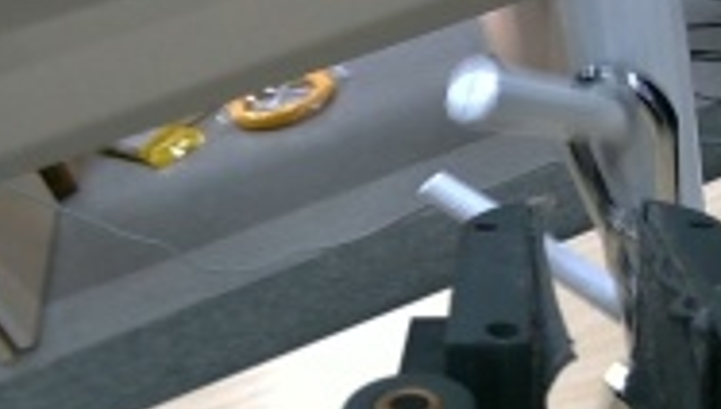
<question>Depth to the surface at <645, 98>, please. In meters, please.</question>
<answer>0.121</answer>
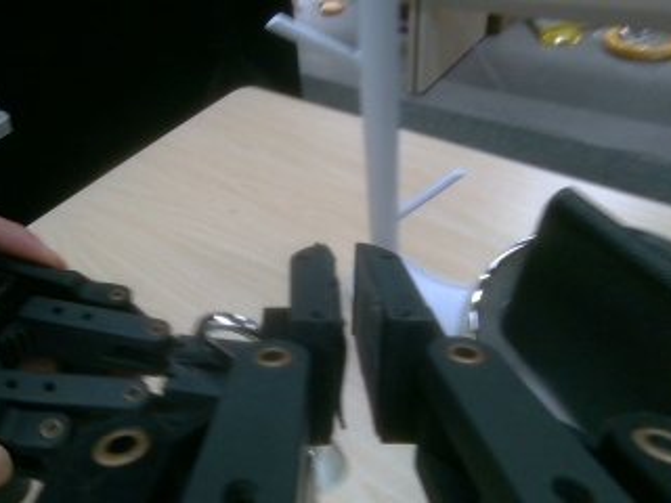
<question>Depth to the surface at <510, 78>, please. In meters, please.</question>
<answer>1.737</answer>
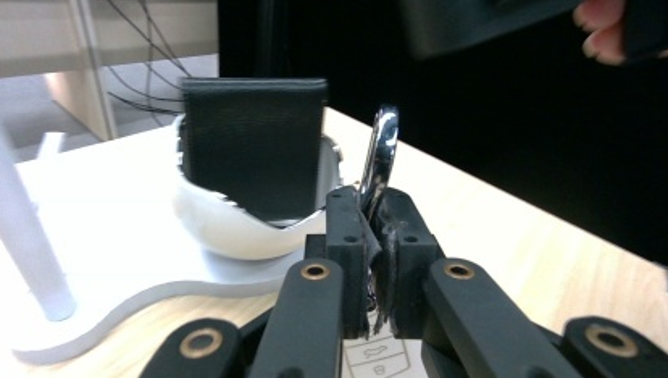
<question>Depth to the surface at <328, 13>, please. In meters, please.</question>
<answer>1.129</answer>
